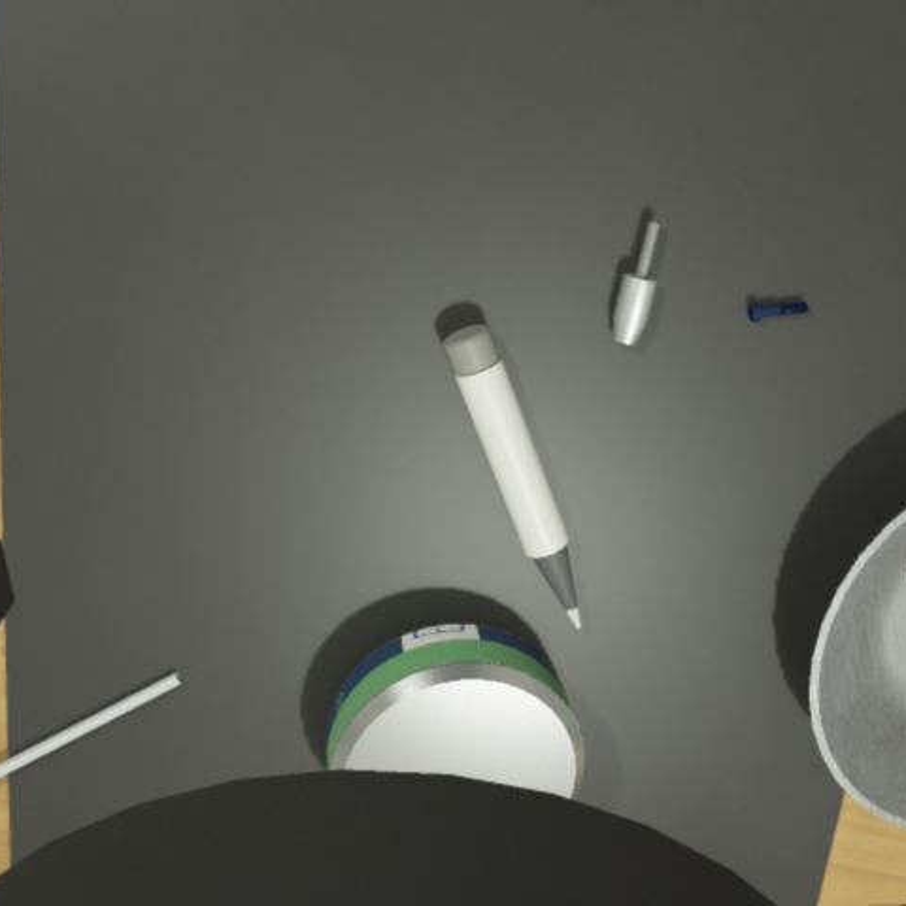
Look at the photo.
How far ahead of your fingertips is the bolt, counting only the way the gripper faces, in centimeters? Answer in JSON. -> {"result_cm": 24.0}
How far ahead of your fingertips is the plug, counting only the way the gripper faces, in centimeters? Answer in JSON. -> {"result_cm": 22.6}
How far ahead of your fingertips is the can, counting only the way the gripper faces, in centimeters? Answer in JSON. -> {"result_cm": 18.2}
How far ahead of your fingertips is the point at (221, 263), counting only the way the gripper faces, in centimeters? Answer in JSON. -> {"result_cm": 21.3}
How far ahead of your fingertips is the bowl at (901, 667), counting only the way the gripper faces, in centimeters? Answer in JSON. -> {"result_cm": 24.4}
